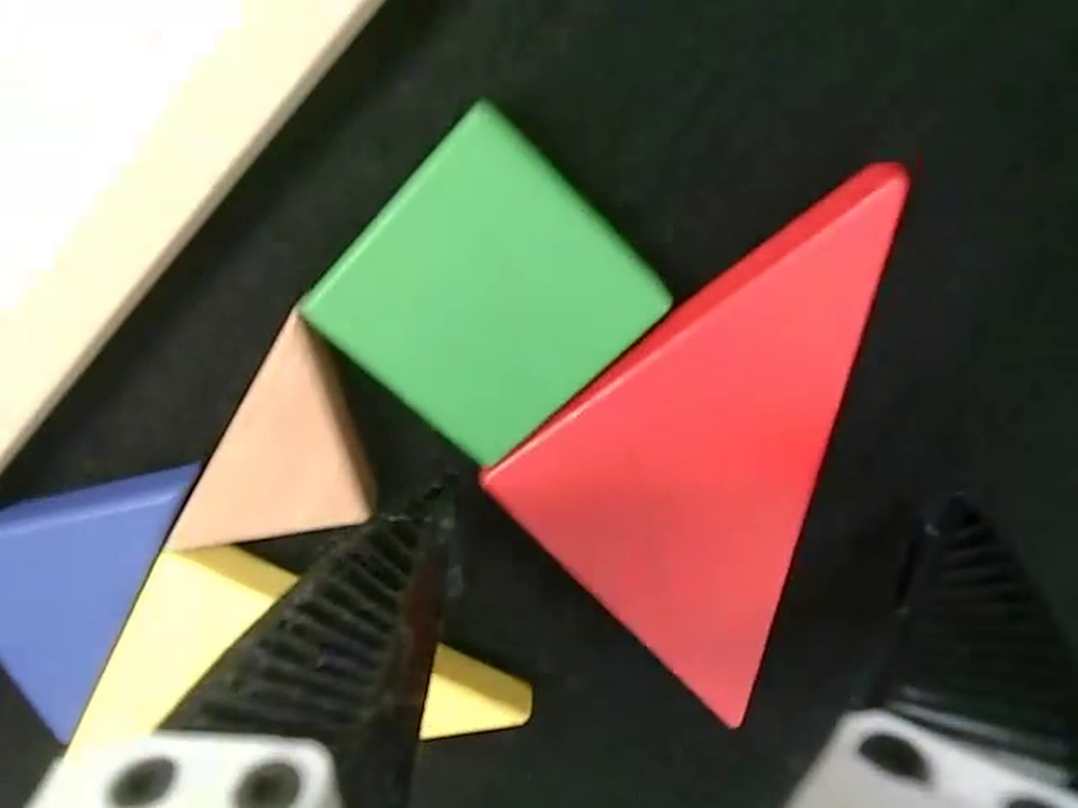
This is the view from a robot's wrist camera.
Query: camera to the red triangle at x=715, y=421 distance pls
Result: It's about 11.5 centimeters away.
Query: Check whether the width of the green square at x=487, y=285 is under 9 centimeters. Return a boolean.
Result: true
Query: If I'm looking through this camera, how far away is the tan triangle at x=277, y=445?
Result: About 11.5 centimeters.
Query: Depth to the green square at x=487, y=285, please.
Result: Somewhere near 10.4 centimeters.
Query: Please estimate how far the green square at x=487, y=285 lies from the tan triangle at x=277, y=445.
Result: Roughly 4.1 centimeters in a straight line.
